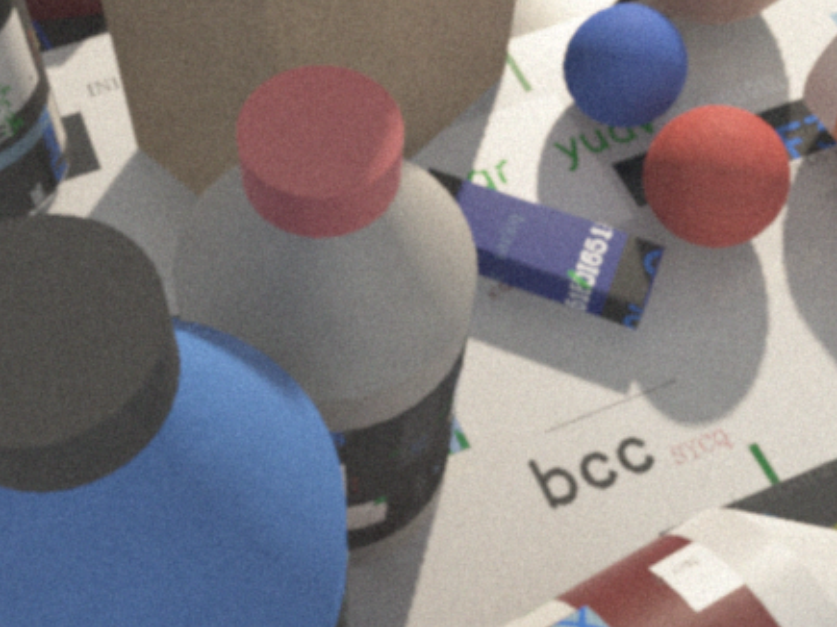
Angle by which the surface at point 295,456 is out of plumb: 28°
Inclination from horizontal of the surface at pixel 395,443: 90°
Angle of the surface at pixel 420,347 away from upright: 32°
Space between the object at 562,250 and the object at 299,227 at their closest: 1.5 inches
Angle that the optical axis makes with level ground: 61°
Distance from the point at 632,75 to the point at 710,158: 1.6 inches
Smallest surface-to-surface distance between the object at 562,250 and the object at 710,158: 0.2 inches
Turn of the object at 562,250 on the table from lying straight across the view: 21°
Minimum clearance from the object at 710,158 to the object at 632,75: 0.3 inches
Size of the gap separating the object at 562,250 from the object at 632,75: 1.5 inches
